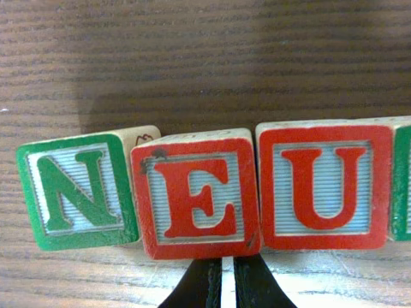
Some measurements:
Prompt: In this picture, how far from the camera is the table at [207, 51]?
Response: Around 3.6 in

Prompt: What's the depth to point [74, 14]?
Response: Around 3.8 in

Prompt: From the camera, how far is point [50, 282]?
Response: Around 4.5 in

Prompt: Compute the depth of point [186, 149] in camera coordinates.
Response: Around 2.6 in

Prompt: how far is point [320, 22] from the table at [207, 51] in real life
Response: Around 1.5 in

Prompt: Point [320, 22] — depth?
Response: Around 3.4 in

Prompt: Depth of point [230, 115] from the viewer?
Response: Around 3.7 in

